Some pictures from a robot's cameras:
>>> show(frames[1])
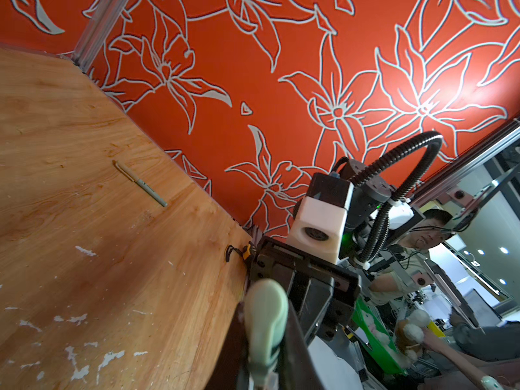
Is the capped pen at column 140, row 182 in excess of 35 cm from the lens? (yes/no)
Yes.

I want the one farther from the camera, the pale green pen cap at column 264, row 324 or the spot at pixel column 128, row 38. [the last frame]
The spot at pixel column 128, row 38.

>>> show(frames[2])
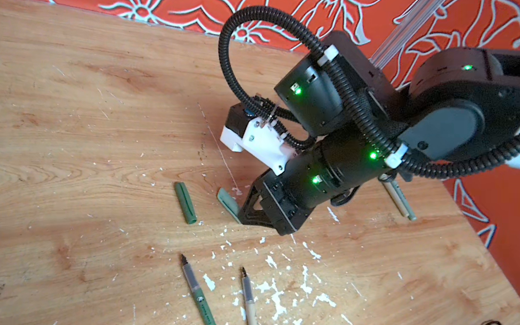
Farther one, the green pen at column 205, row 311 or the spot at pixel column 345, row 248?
The spot at pixel column 345, row 248.

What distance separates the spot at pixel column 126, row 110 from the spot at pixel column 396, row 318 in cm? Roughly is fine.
50 cm.

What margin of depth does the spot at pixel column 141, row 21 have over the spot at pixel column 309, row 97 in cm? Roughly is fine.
32 cm.

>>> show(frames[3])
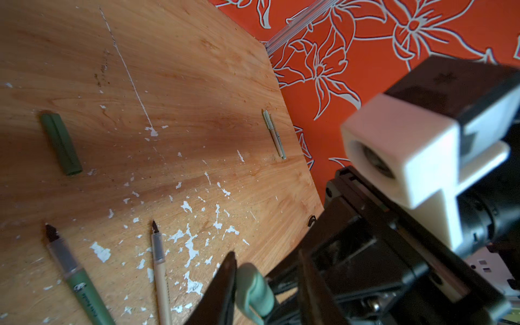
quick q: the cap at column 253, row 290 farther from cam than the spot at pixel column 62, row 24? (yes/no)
No.

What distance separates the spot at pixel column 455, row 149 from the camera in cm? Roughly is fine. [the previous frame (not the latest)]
23 cm.

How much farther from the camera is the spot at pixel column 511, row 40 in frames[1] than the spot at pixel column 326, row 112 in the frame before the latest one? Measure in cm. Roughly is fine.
30 cm.

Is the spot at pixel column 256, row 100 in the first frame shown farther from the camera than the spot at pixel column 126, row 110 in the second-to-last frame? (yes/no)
Yes.

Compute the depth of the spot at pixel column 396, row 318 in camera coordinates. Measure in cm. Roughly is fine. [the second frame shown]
45 cm.

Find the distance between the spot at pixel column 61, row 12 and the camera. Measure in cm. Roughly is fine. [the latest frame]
21 cm.

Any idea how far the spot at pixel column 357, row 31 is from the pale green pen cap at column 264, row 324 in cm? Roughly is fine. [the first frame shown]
74 cm.

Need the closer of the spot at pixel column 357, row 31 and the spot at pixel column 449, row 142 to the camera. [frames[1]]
The spot at pixel column 357, row 31.

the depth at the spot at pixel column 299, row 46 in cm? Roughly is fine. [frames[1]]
61 cm.

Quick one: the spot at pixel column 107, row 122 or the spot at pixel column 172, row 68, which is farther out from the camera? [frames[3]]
The spot at pixel column 172, row 68.

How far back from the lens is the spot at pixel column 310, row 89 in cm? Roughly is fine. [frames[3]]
76 cm.

